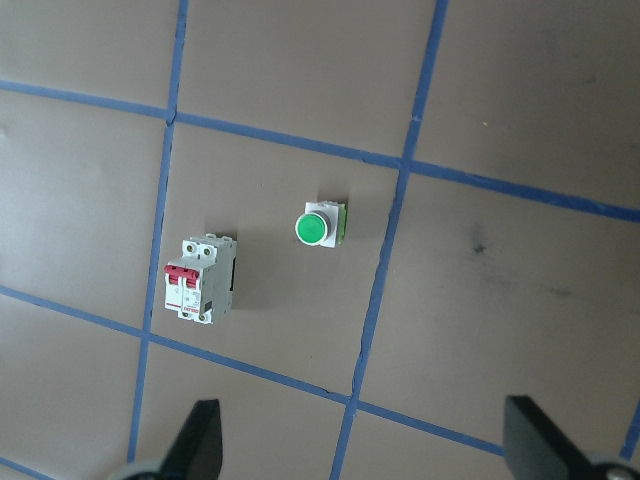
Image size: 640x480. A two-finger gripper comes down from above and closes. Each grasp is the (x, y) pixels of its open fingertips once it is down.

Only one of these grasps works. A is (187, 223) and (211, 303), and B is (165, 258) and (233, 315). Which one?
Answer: B

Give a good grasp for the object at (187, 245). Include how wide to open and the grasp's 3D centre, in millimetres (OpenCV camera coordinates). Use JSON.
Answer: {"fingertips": [[161, 277], [238, 282]], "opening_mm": 81, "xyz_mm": [-119, 40, 436]}

